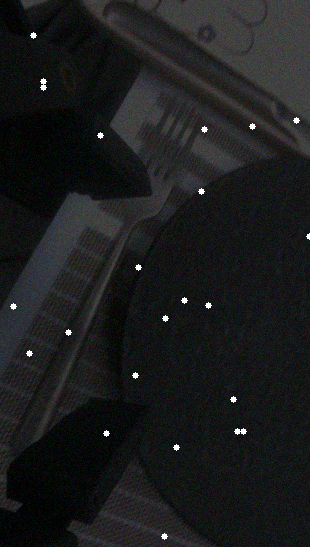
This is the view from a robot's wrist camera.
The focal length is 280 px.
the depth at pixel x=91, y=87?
242 mm
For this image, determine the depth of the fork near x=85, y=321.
143 mm
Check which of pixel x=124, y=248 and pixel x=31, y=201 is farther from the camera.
pixel x=31, y=201
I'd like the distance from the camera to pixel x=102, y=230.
149 mm
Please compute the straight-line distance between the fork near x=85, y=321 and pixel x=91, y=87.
212 mm
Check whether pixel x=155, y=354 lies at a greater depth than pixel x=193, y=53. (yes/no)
no
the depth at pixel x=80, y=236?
147 mm
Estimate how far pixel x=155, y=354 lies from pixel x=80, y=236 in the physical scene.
71 mm
